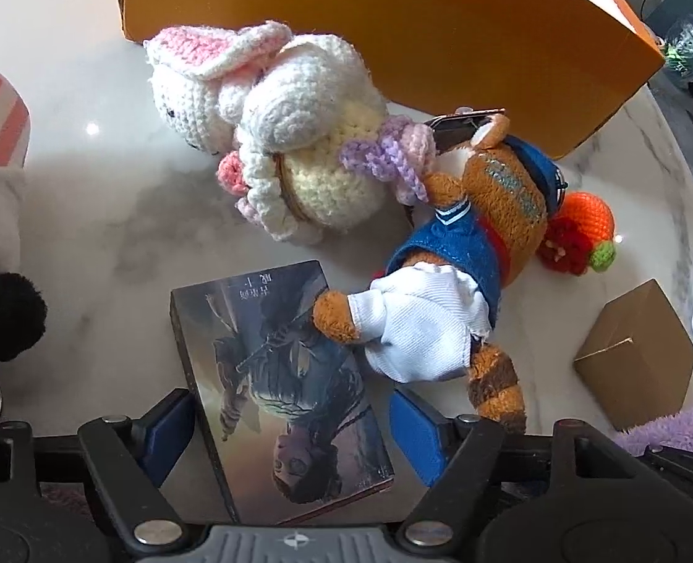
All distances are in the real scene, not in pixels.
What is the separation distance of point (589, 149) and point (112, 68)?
0.312 metres

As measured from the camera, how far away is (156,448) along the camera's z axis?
0.324 ft

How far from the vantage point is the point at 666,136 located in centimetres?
39.0

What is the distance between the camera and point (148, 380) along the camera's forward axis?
13.9 cm

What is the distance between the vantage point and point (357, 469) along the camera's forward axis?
12.8 cm

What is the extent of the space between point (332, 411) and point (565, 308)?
0.149 meters

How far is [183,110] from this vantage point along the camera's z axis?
15.0 centimetres

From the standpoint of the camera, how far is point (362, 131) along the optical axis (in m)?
0.139

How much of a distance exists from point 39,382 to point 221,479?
0.069m

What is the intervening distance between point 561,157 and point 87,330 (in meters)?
0.274

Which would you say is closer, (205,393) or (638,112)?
(205,393)

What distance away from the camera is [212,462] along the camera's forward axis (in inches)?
5.20

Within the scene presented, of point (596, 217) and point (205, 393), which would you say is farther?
point (596, 217)

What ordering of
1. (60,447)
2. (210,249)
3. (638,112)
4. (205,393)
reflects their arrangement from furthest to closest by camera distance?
(638,112) → (210,249) → (205,393) → (60,447)

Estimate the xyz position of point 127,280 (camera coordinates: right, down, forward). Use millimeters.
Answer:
(-76, 0, 150)

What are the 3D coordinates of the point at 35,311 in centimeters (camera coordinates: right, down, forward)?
(-8.1, 0.8, 10.1)

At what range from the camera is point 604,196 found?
0.921 ft

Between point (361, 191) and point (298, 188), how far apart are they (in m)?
0.020

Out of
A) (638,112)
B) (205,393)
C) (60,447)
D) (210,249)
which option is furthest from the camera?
(638,112)

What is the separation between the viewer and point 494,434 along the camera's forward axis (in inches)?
3.71

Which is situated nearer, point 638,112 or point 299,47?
point 299,47

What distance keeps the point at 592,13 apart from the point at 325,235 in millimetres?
165

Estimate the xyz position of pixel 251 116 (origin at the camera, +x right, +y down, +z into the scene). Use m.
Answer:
(-0.026, -0.047, 0.124)
